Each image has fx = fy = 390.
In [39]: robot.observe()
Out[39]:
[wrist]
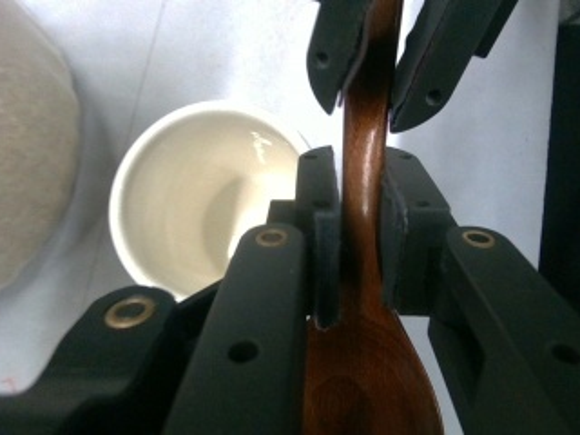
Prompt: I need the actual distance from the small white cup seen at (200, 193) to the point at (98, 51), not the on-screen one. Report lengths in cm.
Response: 10.7 cm

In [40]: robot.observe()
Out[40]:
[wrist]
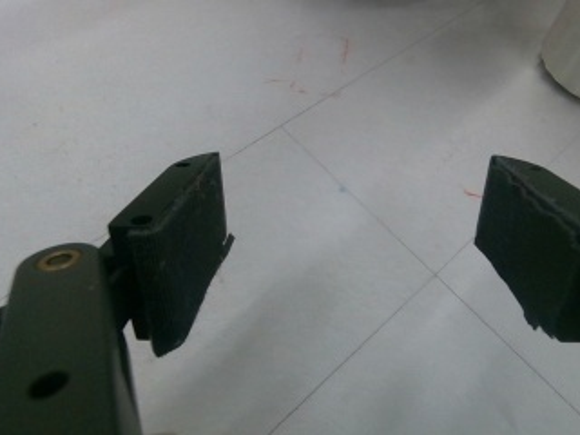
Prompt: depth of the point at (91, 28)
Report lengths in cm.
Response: 21.6 cm

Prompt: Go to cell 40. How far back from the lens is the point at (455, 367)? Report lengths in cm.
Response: 13.0 cm

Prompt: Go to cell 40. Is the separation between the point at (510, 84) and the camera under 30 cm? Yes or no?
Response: yes

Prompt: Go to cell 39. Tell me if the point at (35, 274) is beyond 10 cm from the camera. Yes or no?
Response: yes

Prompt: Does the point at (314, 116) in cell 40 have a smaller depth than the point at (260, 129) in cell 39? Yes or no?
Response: no

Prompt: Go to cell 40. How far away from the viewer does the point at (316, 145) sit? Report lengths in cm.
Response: 17.6 cm

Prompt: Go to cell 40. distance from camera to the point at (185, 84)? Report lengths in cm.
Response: 19.6 cm

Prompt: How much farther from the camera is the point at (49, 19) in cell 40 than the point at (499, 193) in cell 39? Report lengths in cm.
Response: 4.4 cm

